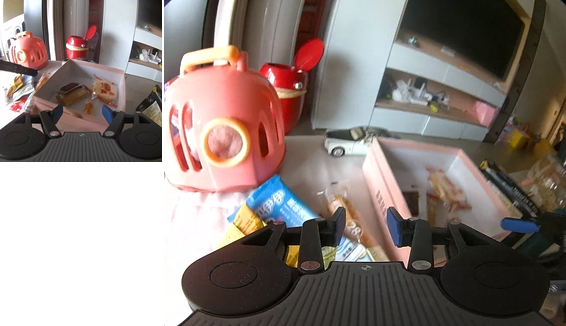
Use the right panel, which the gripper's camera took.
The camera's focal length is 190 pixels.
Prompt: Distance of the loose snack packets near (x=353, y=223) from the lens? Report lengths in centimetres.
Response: ~19.4 centimetres

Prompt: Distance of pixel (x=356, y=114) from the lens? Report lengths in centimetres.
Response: ~142.3 centimetres

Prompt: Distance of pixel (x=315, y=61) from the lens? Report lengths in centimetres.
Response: ~77.3 centimetres

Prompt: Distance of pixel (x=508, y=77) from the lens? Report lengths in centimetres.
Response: ~167.1 centimetres

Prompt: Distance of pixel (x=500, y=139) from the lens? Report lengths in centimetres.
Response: ~243.9 centimetres

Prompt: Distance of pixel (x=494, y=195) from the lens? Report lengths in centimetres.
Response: ~26.6 centimetres

